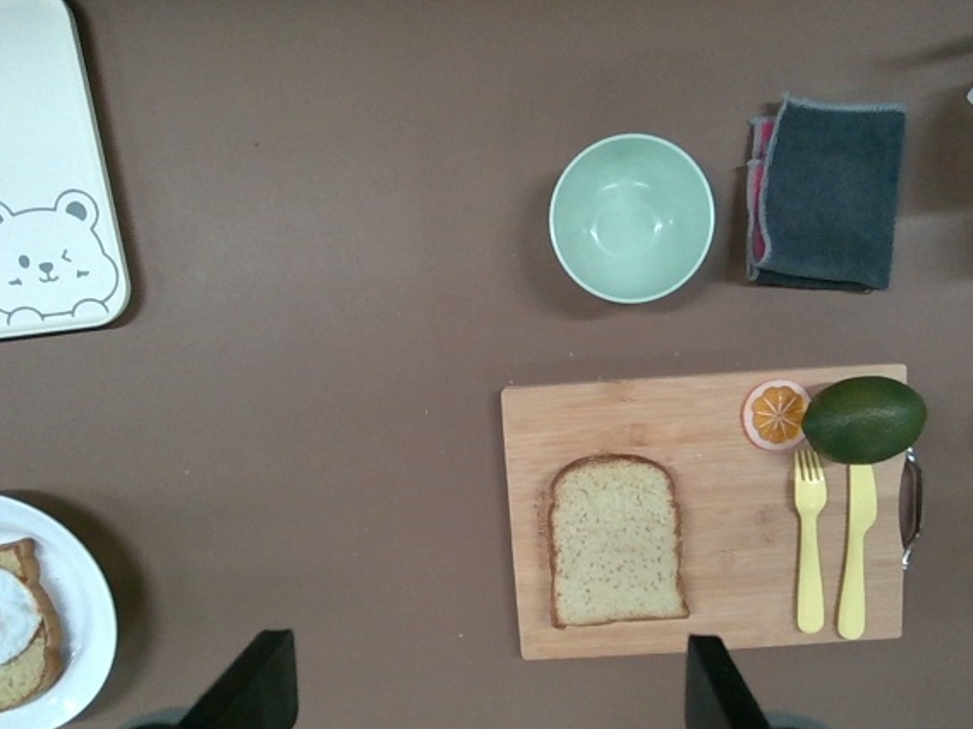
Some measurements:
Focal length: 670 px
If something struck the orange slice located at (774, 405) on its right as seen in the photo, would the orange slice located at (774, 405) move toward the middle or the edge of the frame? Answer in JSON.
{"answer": "the middle"}
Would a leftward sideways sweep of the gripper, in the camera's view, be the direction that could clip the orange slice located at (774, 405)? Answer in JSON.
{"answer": "no"}
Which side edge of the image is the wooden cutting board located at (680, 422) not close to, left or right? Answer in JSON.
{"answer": "left"}
